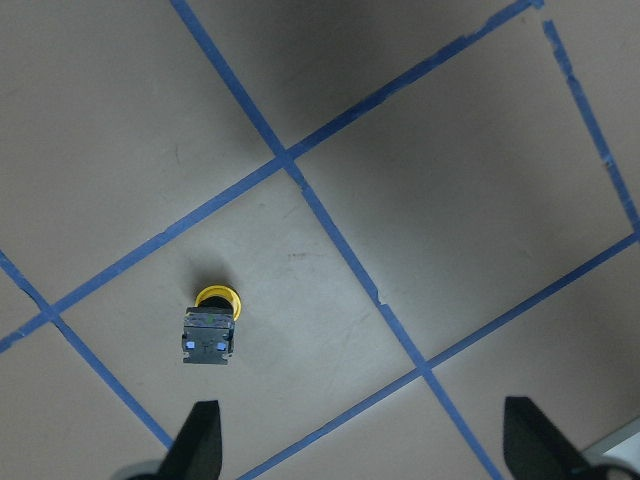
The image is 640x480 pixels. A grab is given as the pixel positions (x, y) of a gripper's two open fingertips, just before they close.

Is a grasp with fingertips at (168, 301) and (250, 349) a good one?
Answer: Yes

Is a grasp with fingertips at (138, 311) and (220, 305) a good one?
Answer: No

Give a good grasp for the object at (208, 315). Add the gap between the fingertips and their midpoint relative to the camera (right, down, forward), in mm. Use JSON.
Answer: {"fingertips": [[173, 324], [248, 325]], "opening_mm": 59, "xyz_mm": [-90, 68, 368]}

